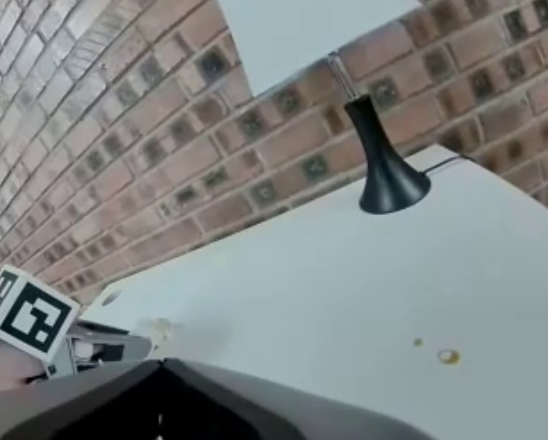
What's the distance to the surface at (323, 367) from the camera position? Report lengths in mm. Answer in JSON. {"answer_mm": 207}
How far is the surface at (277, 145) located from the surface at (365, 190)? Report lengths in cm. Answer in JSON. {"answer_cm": 16.8}
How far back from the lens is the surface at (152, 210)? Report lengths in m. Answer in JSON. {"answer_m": 0.542}
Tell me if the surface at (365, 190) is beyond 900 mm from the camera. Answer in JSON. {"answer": false}
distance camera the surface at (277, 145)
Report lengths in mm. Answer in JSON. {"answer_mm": 477}
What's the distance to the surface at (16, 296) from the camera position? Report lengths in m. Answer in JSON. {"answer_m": 0.152}
